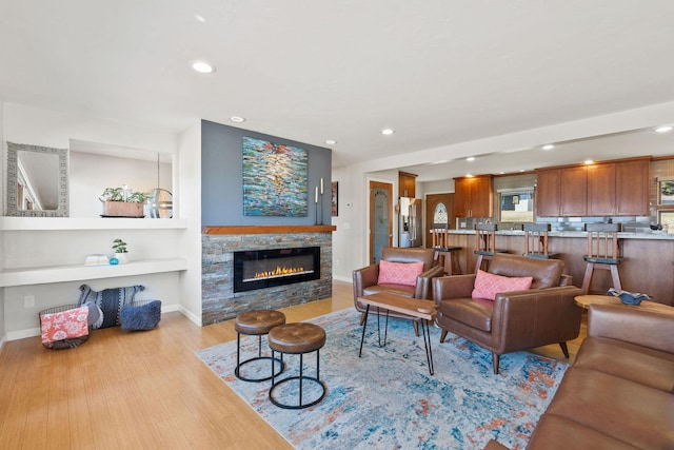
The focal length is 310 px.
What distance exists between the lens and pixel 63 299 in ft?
11.1

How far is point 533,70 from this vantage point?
2.37 m

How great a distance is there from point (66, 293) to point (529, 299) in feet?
15.2

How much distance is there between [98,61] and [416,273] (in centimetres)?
352

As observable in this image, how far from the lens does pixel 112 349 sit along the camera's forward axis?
2.93m

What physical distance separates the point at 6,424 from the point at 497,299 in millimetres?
3346

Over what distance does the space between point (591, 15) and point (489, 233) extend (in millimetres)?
3275

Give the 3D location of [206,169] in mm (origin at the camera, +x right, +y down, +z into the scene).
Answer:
(-1537, -660, 3635)

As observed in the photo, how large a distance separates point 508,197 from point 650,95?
15.1ft

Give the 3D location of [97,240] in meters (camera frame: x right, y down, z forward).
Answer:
(-2.84, 0.19, 3.65)

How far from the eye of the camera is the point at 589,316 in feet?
6.94

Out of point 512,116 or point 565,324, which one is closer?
point 565,324

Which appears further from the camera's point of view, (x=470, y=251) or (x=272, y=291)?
(x=470, y=251)

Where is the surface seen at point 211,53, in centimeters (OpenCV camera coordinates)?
(-87, -119, 213)

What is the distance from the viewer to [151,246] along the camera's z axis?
4023 millimetres

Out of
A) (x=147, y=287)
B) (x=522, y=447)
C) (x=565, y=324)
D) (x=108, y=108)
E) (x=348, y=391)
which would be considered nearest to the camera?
(x=522, y=447)

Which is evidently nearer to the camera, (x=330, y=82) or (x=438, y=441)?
(x=438, y=441)

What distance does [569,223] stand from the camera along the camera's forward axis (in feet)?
21.0

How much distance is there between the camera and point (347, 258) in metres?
6.31

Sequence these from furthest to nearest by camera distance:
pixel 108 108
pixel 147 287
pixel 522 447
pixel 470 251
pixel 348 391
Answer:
pixel 470 251 > pixel 147 287 > pixel 108 108 > pixel 348 391 > pixel 522 447

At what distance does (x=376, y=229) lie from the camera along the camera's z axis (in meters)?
6.36

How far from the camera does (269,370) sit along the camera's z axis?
249 centimetres

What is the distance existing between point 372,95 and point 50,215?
3.55 meters
